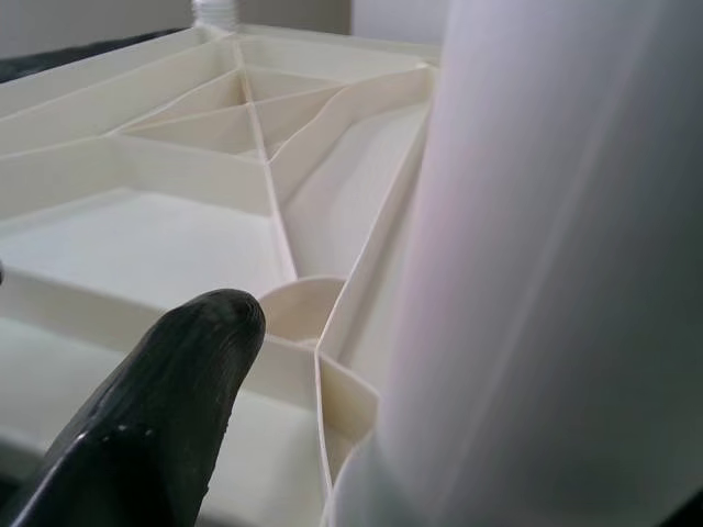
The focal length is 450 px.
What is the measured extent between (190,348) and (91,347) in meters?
0.091

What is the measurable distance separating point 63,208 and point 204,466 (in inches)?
7.57

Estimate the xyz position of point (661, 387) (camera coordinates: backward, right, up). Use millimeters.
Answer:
(-40, 28, -12)

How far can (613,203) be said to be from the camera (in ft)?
0.122

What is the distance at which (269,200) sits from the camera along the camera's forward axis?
22.0cm

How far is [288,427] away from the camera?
4.73 inches

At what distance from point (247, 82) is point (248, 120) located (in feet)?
0.257

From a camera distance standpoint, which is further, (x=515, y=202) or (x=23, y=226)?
(x=23, y=226)

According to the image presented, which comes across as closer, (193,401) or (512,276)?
(512,276)

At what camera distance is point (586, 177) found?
3.8cm

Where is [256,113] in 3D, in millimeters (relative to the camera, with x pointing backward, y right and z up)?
(-296, -63, 96)

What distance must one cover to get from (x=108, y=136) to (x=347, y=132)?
0.488ft

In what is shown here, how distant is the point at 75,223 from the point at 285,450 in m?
0.155

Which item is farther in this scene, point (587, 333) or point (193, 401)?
point (193, 401)

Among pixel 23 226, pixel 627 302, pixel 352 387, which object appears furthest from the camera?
pixel 23 226

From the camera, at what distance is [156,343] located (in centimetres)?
6.7

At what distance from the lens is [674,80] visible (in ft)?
0.115

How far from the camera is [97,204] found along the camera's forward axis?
8.54 inches

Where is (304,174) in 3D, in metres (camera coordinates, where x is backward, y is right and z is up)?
(-0.250, -0.026, 0.047)

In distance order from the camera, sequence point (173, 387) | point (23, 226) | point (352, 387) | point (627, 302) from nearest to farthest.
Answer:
point (627, 302), point (173, 387), point (352, 387), point (23, 226)

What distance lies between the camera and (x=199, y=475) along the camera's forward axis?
6.7 centimetres

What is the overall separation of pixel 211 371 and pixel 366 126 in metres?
0.277

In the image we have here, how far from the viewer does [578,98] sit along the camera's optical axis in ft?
0.125
